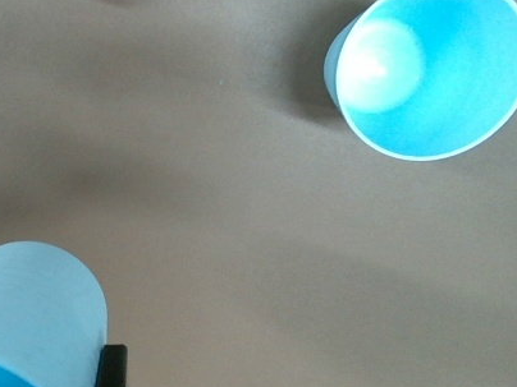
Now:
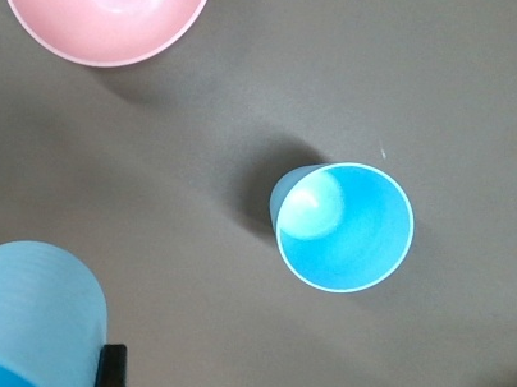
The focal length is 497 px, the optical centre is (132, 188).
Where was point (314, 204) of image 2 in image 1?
[381, 68]
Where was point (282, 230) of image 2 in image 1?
[348, 107]
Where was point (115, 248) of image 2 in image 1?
[155, 182]
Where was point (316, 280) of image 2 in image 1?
[410, 151]
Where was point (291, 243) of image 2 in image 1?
[364, 120]
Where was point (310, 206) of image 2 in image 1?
[377, 71]
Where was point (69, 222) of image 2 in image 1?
[96, 167]
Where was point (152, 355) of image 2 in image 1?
[230, 293]
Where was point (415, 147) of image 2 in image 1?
out of view
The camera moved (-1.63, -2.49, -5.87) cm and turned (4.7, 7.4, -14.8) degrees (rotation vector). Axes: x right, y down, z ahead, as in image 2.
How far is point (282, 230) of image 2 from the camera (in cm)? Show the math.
Same point in image 1: (348, 107)
Lens distortion: small
Without the rotation = (348, 107) rotated by (-4.7, -7.4, 14.8) degrees = (283, 197)
Parallax in y = 197 - 230 = -33 px
Pixels from centre = 197 - 188 = 9 px
Depth = (focal length × move down - pixels from centre × move ahead) / parallax = (497 × (-2.49) - 9 × (-5.87)) / (-33) = (-1237.53 - (-52.83)) / (-33) = -1184.7 / (-33) = 35.9 cm
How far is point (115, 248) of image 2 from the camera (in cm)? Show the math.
Same point in image 1: (155, 182)
Lens distortion: small
Without the rotation = (155, 182) rotated by (-4.7, -7.4, 14.8) degrees = (87, 220)
Parallax in x = 87 - 115 = -28 px
Pixels from centre = 87 - 132 = -45 px
Depth = (focal length × move right - pixels from centre × move ahead) / parallax = (497 × (-1.63) - (-45) × (-5.87)) / (-28) = (-810.11 - 264.15) / (-28) = -1074.26 / (-28) = 38.4 cm
